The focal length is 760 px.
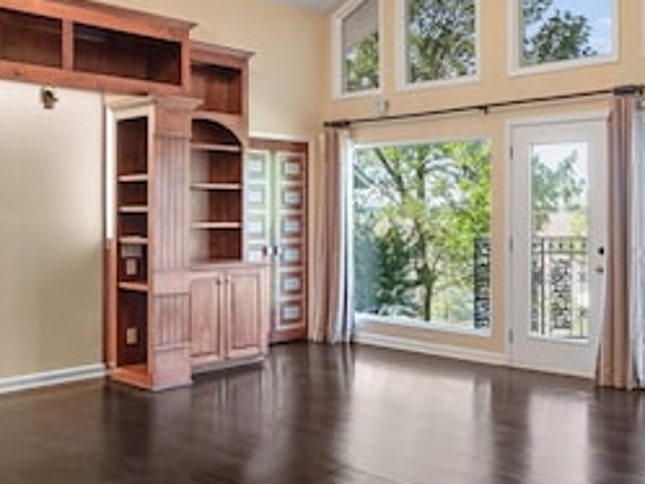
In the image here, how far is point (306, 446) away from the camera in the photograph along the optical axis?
4.58 metres

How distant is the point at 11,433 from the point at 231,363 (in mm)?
2196

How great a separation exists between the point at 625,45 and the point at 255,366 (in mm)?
4260

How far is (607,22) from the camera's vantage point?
19.6 ft

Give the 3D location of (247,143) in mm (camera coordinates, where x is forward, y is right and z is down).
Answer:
(7400, -673, -951)

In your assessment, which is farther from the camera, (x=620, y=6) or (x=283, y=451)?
(x=620, y=6)

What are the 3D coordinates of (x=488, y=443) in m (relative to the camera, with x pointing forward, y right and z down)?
(4.45, 1.01, 1.21)

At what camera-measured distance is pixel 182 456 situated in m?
4.50

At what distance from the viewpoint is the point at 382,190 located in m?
8.00

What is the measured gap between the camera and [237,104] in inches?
289

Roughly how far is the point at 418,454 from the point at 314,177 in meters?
4.50

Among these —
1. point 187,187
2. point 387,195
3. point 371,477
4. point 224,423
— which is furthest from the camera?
point 387,195

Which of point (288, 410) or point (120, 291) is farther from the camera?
point (120, 291)

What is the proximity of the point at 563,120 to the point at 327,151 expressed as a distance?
2.75 m

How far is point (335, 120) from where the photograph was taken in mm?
8254

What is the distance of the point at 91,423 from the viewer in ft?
17.5

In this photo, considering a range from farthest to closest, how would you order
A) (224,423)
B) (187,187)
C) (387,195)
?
1. (387,195)
2. (187,187)
3. (224,423)

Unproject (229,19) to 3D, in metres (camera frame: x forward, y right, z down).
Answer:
(7.55, -0.87, -2.19)

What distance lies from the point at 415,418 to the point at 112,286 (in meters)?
3.05

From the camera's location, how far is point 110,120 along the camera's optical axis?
6777 millimetres

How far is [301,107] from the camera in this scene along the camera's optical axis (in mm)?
8283

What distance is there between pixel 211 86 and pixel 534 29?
10.1ft

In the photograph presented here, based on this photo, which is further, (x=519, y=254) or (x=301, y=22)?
(x=301, y=22)
